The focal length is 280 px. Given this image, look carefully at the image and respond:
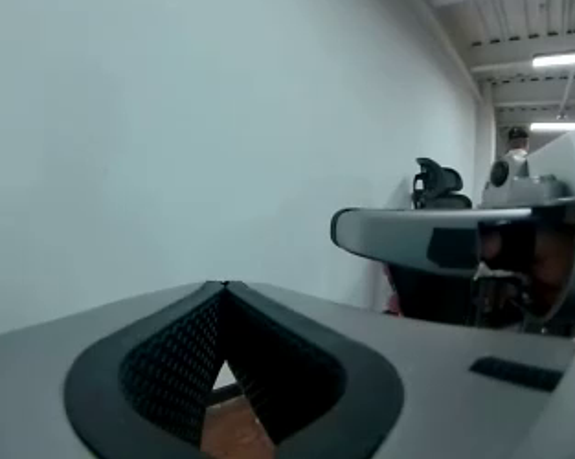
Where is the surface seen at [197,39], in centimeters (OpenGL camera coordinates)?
(-27.3, 60.9, -72.0)

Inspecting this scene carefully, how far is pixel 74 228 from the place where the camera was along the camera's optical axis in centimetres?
63.1

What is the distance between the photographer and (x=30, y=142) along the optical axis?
0.484m

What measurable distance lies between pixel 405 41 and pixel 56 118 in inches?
88.47

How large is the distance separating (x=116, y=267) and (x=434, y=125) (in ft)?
8.813

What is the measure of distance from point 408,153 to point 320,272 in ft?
3.876

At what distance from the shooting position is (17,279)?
1.808 ft

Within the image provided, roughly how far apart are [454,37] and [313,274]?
300.6cm

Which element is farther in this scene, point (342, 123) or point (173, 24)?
point (342, 123)

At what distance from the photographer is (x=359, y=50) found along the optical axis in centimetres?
134.4

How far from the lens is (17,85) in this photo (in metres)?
0.414

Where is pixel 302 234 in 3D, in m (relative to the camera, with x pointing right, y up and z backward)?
(0.068, -0.022, -1.307)

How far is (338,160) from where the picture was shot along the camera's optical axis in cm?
138.7

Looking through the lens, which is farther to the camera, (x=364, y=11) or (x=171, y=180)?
(x=364, y=11)

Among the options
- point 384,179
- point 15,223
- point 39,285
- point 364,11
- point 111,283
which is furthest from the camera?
point 384,179

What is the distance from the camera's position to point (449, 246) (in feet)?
0.399

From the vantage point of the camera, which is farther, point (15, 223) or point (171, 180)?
point (171, 180)

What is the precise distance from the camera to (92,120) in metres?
0.581

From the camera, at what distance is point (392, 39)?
1.600m

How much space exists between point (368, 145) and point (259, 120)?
0.818 metres

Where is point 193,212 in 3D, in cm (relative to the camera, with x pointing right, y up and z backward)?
(-30.6, 5.0, -88.5)

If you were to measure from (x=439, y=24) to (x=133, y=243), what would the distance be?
9.828ft

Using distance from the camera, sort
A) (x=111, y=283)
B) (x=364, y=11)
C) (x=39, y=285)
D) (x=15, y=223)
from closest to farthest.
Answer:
(x=15, y=223) → (x=39, y=285) → (x=111, y=283) → (x=364, y=11)
